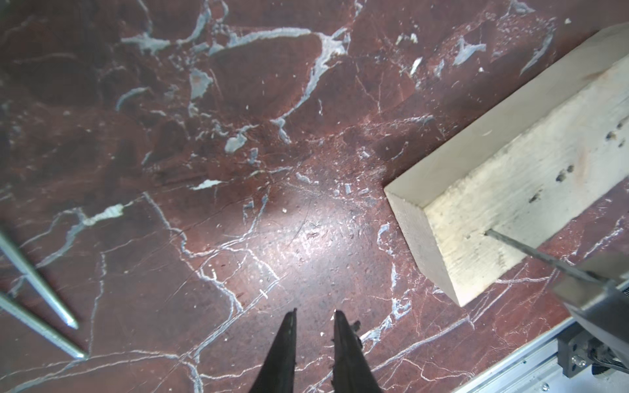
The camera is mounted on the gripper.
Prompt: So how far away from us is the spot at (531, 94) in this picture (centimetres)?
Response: 14.5

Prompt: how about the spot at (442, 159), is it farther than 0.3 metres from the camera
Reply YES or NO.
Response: NO

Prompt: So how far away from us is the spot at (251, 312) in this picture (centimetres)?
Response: 15.5

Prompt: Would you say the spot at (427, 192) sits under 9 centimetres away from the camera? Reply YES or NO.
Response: NO

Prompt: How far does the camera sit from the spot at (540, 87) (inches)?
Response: 5.7

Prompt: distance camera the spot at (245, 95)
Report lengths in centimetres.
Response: 11.9

